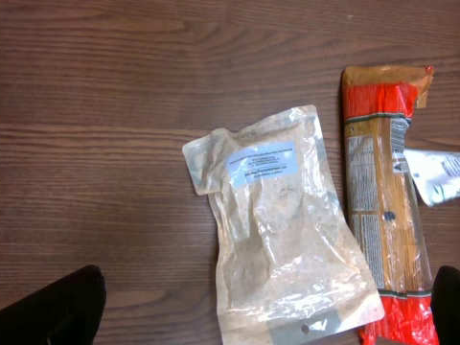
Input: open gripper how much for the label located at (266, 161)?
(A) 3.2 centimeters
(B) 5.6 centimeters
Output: (A) 3.2 centimeters
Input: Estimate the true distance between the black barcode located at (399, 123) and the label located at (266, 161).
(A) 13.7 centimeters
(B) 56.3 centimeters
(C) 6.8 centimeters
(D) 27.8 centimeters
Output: (A) 13.7 centimeters
